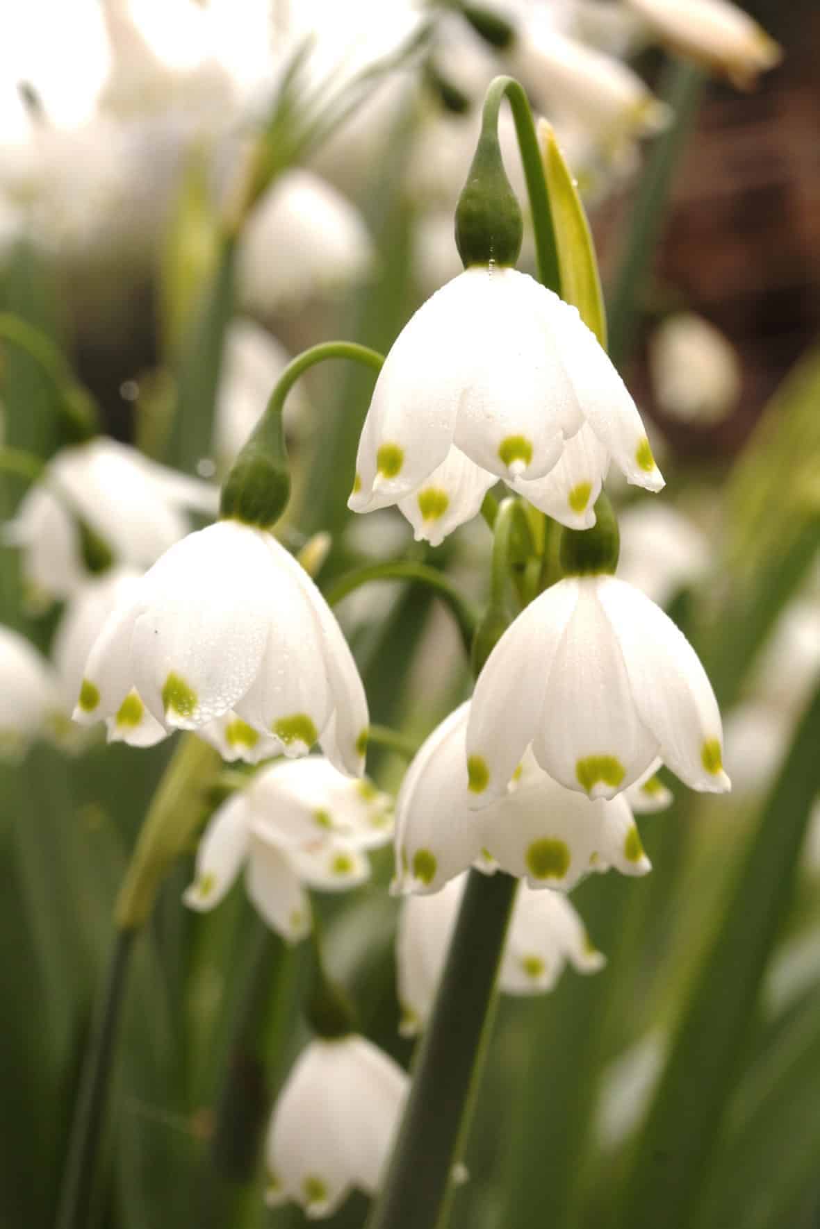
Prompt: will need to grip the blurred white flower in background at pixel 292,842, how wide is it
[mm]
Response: Just about 20 mm.

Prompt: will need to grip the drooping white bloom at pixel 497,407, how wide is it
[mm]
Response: Just about 19 mm.

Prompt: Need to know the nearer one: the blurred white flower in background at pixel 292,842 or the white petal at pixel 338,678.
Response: That's the white petal.

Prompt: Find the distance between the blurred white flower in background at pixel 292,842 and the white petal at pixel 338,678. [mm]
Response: approx 36 mm

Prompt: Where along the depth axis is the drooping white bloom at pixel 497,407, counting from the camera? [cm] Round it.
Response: Roughly 14 cm from the viewpoint.

